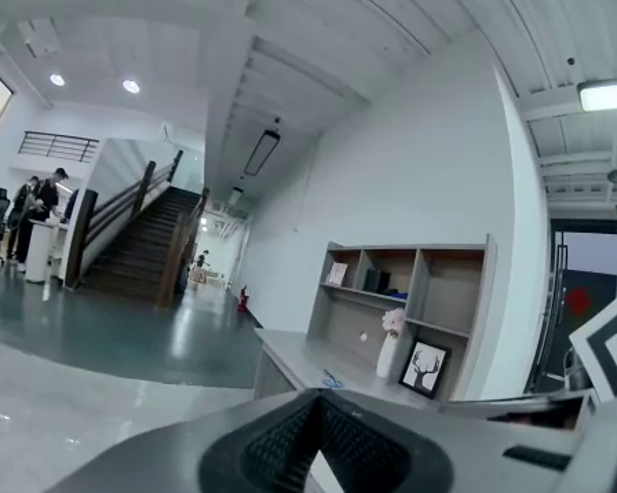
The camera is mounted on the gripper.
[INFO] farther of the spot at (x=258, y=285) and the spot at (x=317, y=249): The spot at (x=258, y=285)
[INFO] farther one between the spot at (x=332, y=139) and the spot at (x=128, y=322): The spot at (x=332, y=139)
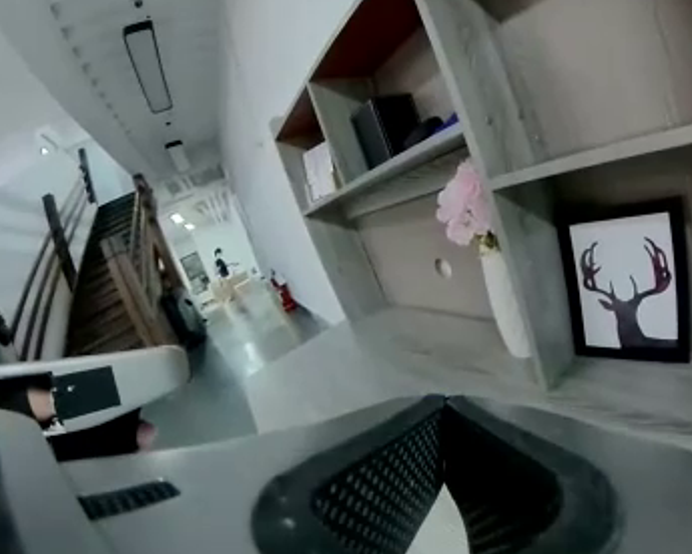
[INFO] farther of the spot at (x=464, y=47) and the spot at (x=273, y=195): The spot at (x=273, y=195)
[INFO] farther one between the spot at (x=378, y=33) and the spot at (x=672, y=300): The spot at (x=378, y=33)
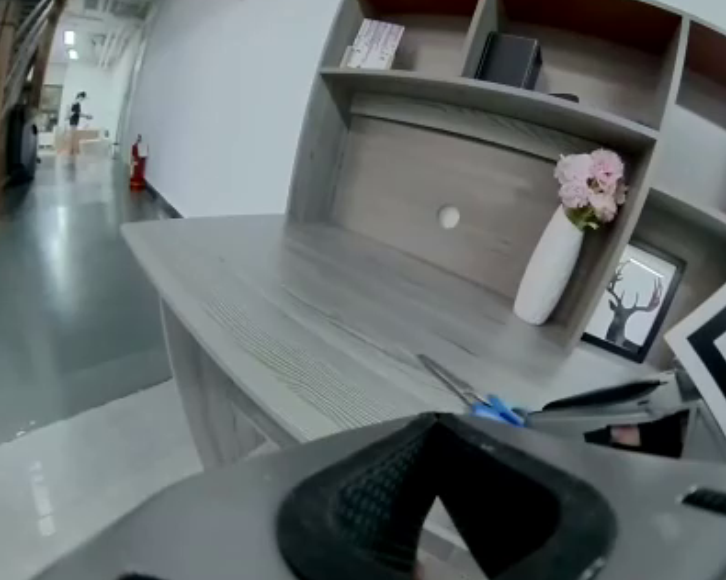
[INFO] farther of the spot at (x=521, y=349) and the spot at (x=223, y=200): The spot at (x=223, y=200)
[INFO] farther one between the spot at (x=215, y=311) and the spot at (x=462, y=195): The spot at (x=462, y=195)
